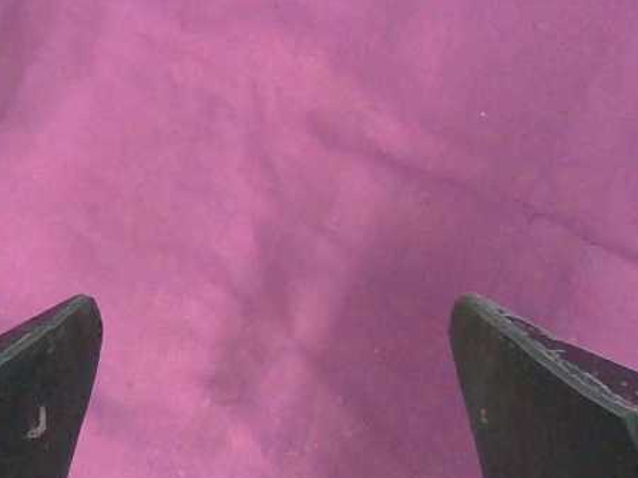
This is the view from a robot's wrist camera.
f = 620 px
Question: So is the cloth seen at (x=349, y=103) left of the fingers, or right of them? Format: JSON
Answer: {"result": "right"}

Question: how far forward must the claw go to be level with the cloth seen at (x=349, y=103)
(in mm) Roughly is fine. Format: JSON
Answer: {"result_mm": 163}

